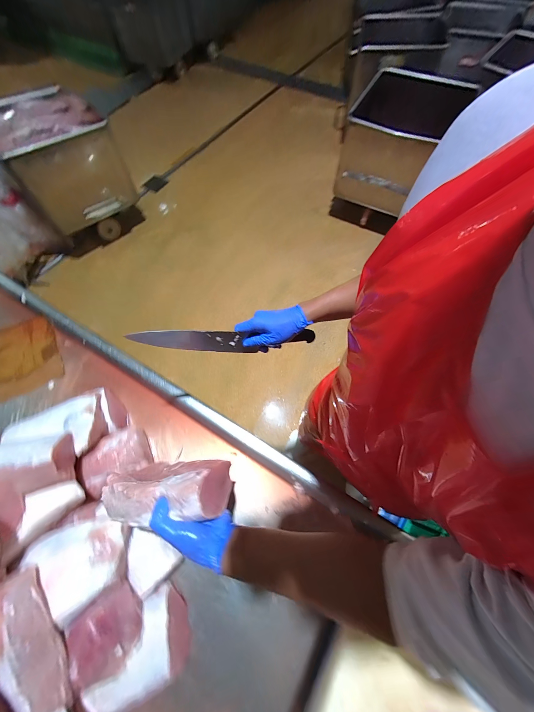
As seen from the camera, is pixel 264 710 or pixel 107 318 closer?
pixel 264 710

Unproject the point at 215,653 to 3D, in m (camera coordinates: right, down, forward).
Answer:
(-0.094, 0.541, 0.436)

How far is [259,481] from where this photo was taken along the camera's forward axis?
0.55m

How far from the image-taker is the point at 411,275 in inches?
7.61

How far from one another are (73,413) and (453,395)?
2.135 feet

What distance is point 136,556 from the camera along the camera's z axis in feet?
1.47

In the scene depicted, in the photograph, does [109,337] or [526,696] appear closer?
[526,696]

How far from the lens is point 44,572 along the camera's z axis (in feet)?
1.28

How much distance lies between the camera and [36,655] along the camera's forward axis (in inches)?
13.23

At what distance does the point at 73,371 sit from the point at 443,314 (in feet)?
2.73

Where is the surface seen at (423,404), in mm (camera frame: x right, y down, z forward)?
(126, 39, 193)

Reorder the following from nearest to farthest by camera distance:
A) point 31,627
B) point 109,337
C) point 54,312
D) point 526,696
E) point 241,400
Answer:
1. point 526,696
2. point 31,627
3. point 54,312
4. point 241,400
5. point 109,337

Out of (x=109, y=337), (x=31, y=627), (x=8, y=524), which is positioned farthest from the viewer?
(x=109, y=337)

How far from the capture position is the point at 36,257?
1938 mm

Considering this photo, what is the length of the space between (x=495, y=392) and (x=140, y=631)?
61.6 cm

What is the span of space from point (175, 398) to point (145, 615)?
0.39 m

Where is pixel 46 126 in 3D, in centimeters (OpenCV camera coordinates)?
(-142.2, -147.6, 154.2)

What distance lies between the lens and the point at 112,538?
0.43 metres

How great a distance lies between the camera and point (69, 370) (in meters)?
0.66

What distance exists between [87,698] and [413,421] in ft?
2.15

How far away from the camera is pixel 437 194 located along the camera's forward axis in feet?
0.59

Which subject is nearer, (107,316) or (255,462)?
(255,462)

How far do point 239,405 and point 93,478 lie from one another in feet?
3.19
